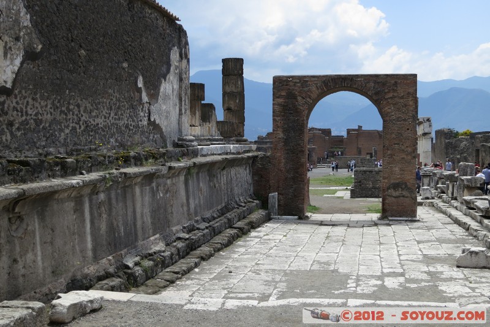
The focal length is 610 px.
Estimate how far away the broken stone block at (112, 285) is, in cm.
619.9
